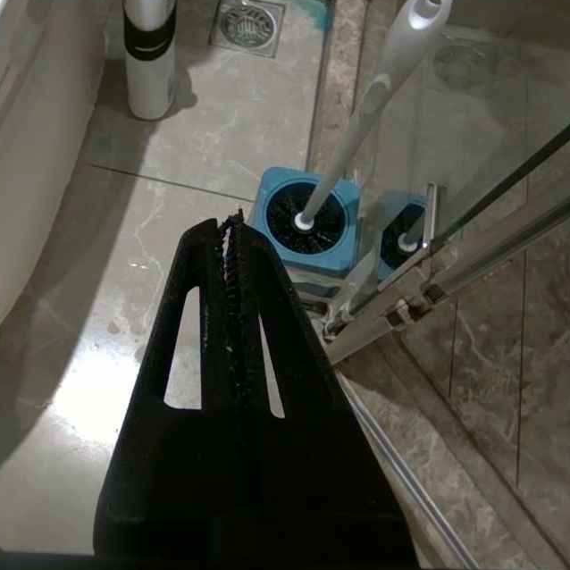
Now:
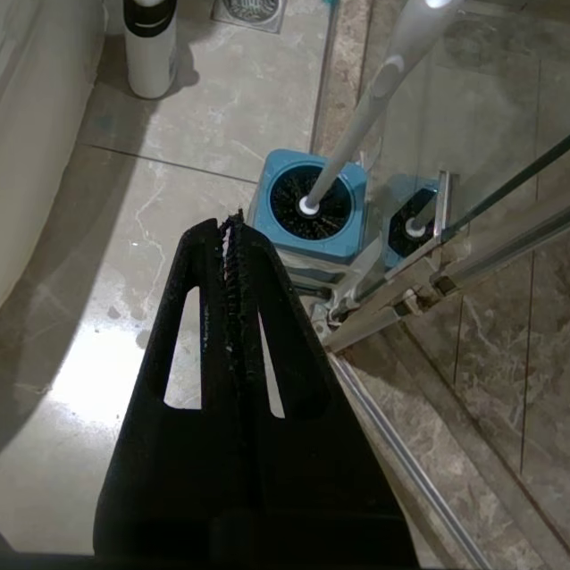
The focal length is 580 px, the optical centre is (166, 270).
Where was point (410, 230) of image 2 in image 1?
[402, 245]
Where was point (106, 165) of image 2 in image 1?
[107, 184]
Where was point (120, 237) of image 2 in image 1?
[119, 253]
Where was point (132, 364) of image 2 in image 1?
[132, 378]
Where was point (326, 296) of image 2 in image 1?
[322, 310]
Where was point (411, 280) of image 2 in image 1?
[403, 291]
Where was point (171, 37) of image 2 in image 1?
[169, 60]
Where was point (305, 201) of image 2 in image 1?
[300, 217]
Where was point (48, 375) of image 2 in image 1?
[49, 390]
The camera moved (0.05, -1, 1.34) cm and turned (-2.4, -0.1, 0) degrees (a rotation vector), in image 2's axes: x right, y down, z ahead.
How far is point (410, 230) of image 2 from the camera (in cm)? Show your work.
Match in image 1: (402, 245)
Lens distortion: small
Without the rotation = (402, 245) rotated by (2.4, 0.1, 0) degrees = (404, 221)
Disparity in y = 221 - 230 = -9 px, too small to triangulate
Depth by eye ≈ 40.8 cm
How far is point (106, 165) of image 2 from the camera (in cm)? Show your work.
Match in image 1: (107, 184)
Lens distortion: small
Without the rotation = (107, 184) rotated by (2.4, 0.1, 0) degrees = (108, 159)
Disparity in y = 159 - 165 = -6 px, too small to triangulate
Depth by eye ≈ 73.5 cm
